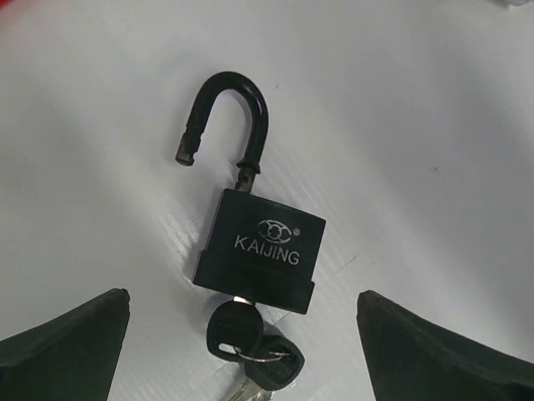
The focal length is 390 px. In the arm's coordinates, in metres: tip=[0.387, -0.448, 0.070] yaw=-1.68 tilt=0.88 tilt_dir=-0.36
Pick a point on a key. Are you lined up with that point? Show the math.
Key: pixel (235, 325)
Spot straight below the gripper: (223, 287)
Offset right in the picture ≈ 0.007 m
Offset up in the picture ≈ -0.019 m
Picture right, in the arm's axes = (cos(yaw), sin(yaw)) = (cos(-1.68), sin(-1.68)) = (-0.109, -0.994)
Picture up, in the arm's axes = (-sin(yaw), cos(yaw)) = (0.994, -0.109)
Move = offset right · picture right + offset up · picture up = 0.007 · (-0.109, -0.994) + (-0.019) · (0.994, -0.109) = (-0.020, -0.005) m
Target = tip + move = (0.387, -0.448) + (-0.020, -0.005) = (0.367, -0.453) m
Distance to move = √((-0.020)² + (-0.005)²) = 0.021 m
Lined up (within 0.02 m)? 0.021 ≥ 0.02, so no
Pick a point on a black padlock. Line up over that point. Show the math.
Black padlock: pixel (258, 258)
Spot straight below the gripper: (223, 287)
Offset right in the picture ≈ 0.016 m
Offset up in the picture ≈ 0.013 m
Picture right, in the arm's axes = (cos(yaw), sin(yaw)) = (cos(-1.68), sin(-1.68)) = (-0.109, -0.994)
Picture up, in the arm's axes = (-sin(yaw), cos(yaw)) = (0.994, -0.109)
Move = offset right · picture right + offset up · picture up = 0.016 · (-0.109, -0.994) + 0.013 · (0.994, -0.109) = (0.011, -0.017) m
Target = tip + move = (0.387, -0.448) + (0.011, -0.017) = (0.398, -0.465) m
Distance to move = √(0.011² + (-0.017)²) = 0.02025 m
Lined up before the move (within 0.02 m)? 0.02025 ≥ 0.02, so no
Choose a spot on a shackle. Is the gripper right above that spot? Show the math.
Shackle: pixel (222, 81)
Spot straight below the gripper: (223, 287)
Offset right in the picture ≈ 0.001 m
Offset up in the picture ≈ 0.092 m
Picture right, in the arm's axes = (cos(yaw), sin(yaw)) = (cos(-1.68), sin(-1.68)) = (-0.109, -0.994)
Picture up, in the arm's axes = (-sin(yaw), cos(yaw)) = (0.994, -0.109)
Move = offset right · picture right + offset up · picture up = 0.001 · (-0.109, -0.994) + 0.092 · (0.994, -0.109) = (0.091, -0.011) m
Target = tip + move = (0.387, -0.448) + (0.091, -0.011) = (0.478, -0.459) m
Distance to move = √(0.091² + (-0.011)²) = 0.092 m
Lined up (within 0.02 m)? 0.092 ≥ 0.02, so no
